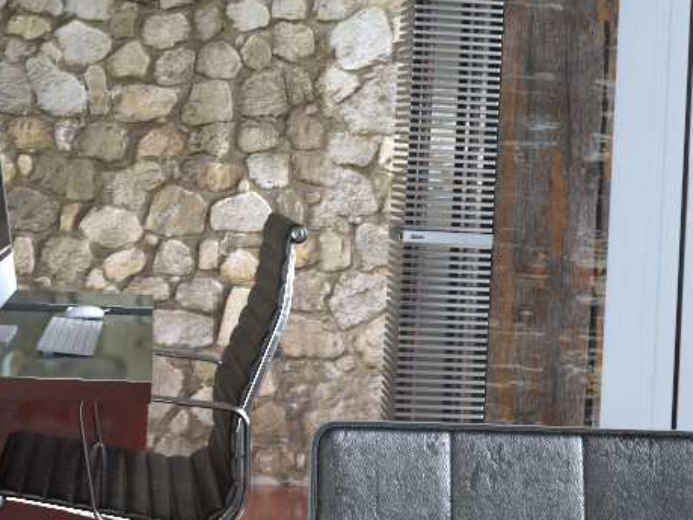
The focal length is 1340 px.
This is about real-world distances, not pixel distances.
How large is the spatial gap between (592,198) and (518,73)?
0.19 meters

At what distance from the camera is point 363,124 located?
15.3 feet

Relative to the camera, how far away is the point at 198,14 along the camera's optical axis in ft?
14.9

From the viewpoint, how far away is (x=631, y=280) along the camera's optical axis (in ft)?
5.71

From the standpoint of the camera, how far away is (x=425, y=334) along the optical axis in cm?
170

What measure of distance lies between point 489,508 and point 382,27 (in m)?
3.40

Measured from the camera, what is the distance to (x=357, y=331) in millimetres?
4720

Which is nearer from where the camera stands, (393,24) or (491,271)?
(491,271)

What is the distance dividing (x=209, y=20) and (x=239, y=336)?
179 centimetres

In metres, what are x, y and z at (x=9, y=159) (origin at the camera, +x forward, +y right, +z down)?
(4.49, -1.14, -0.34)

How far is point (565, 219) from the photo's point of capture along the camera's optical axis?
5.62ft

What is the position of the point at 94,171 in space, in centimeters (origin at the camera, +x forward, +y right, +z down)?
(454, -86, -30)

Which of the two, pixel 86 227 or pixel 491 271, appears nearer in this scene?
pixel 491 271

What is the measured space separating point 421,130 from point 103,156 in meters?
3.02

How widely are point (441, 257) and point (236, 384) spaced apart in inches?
46.8

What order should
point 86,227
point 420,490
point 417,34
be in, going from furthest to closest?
point 86,227
point 417,34
point 420,490

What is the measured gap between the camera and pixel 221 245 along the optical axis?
4.62 metres

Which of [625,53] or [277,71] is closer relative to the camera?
[625,53]

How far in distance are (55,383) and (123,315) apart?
0.87 m

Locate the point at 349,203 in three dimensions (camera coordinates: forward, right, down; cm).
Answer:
(468, 1, -20)

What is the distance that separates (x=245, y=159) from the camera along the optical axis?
4.60 m

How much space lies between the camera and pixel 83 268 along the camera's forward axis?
4565 millimetres

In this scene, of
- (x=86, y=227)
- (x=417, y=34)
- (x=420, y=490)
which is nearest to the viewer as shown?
(x=420, y=490)
